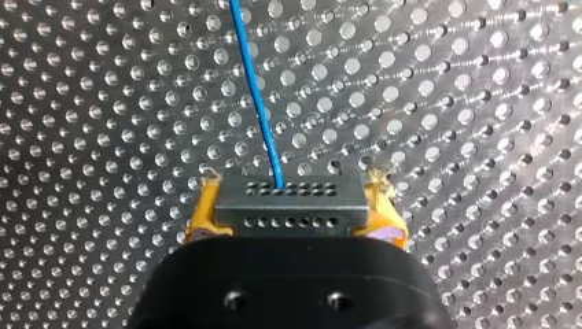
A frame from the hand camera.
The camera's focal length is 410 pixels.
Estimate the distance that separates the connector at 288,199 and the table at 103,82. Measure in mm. 213
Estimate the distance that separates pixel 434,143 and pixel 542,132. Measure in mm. 58
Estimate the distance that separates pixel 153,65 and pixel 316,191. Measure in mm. 189
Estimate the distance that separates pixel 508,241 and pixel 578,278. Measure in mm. 49
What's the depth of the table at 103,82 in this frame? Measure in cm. 27.6
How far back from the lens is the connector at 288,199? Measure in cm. 11.7
